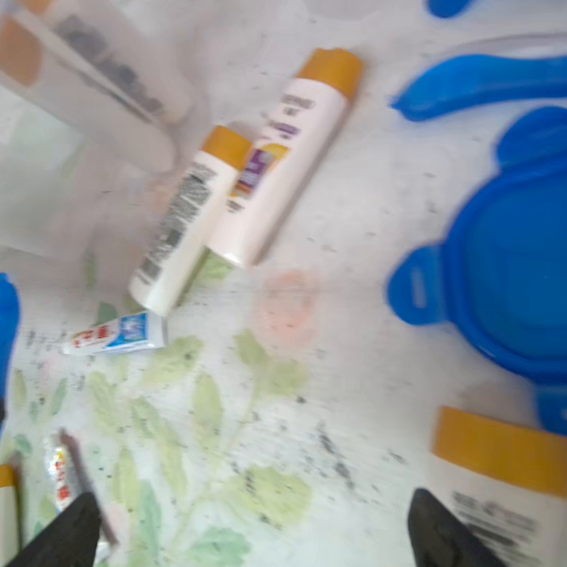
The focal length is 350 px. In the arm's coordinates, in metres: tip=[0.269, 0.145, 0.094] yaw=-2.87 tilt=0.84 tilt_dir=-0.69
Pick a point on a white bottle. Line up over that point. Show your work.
White bottle: at (318, 95)
Spot straight below the gripper: (355, 451)
Offset right in the picture ≈ -0.006 m
Offset up in the picture ≈ 0.170 m
Picture right, in the arm's axes = (cos(yaw), sin(yaw)) = (cos(-2.87), sin(-2.87)) = (-0.963, -0.268)
Picture up, in the arm's axes = (-sin(yaw), cos(yaw)) = (0.268, -0.963)
Move = offset right · picture right + offset up · picture up = -0.006 · (-0.963, -0.268) + 0.170 · (0.268, -0.963) = (0.051, -0.162) m
New position = tip + move = (0.269, 0.145) + (0.051, -0.162) = (0.320, -0.017) m
Length of the move = √(0.051² + (-0.162)²) = 0.170 m
Lined up before moving (within 0.02 m)? 0.170 ≥ 0.02, so no
